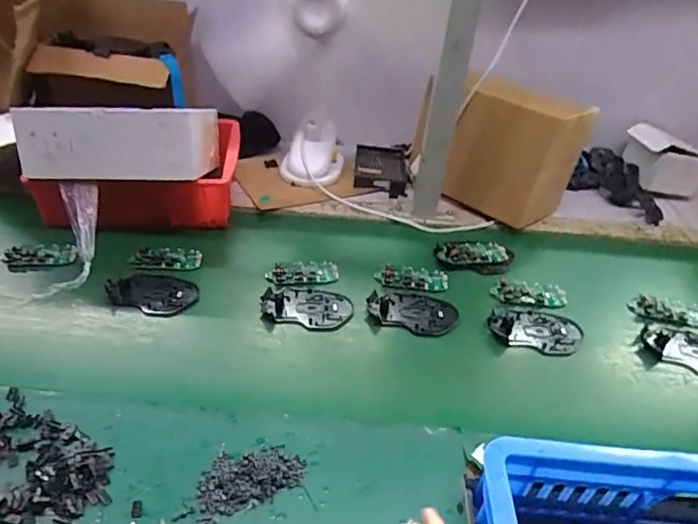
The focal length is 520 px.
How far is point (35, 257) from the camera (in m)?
0.723
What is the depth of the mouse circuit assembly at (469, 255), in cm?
76.4
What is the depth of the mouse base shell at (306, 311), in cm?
68.0
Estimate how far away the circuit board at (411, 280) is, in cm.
72.7
